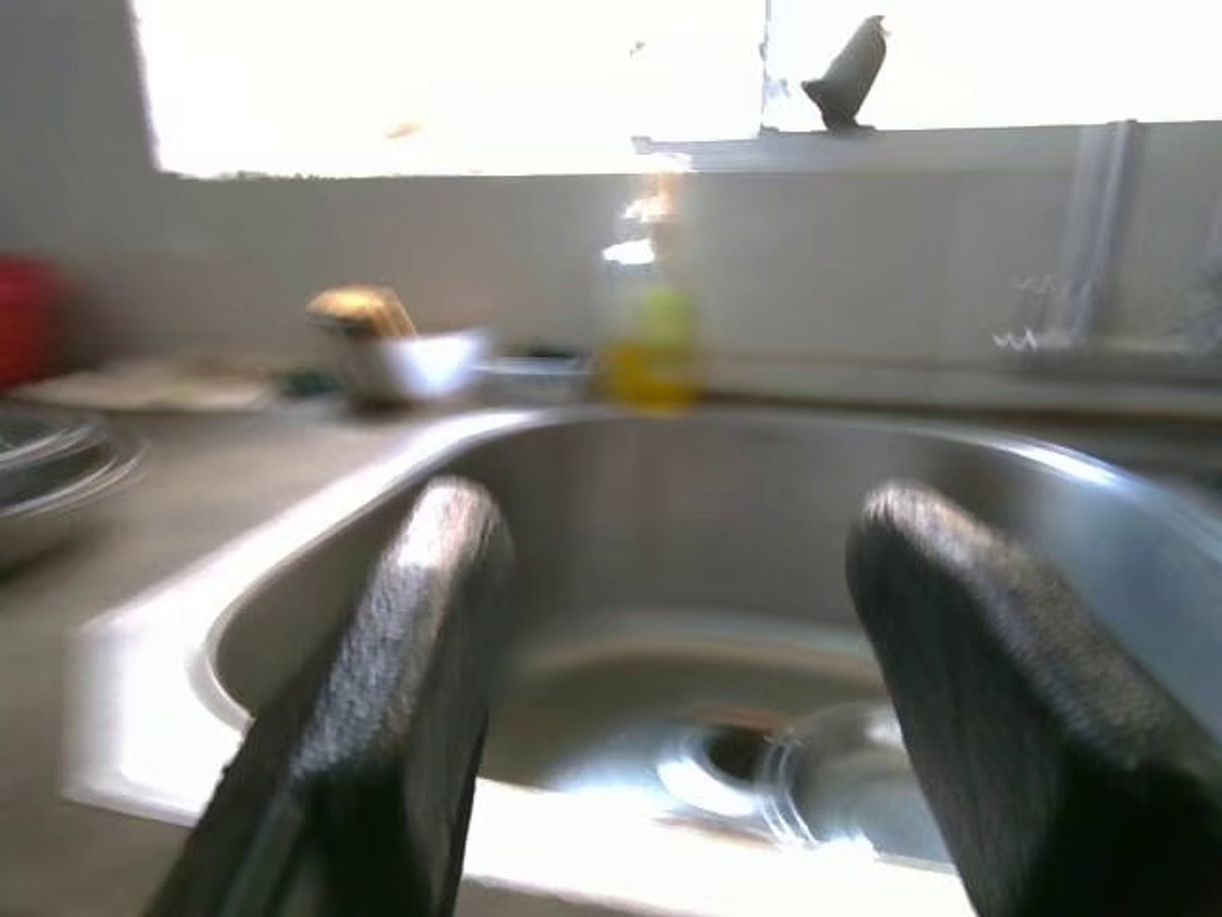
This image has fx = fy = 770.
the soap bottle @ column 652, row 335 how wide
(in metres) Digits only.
0.068
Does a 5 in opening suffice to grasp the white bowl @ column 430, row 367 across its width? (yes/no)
Yes.
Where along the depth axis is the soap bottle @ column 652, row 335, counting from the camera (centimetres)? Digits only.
60.5
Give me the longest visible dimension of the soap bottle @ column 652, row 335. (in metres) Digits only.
0.182
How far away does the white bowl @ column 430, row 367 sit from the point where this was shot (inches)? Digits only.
24.2
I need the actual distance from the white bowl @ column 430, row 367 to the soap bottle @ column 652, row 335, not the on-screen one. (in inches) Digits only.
7.0
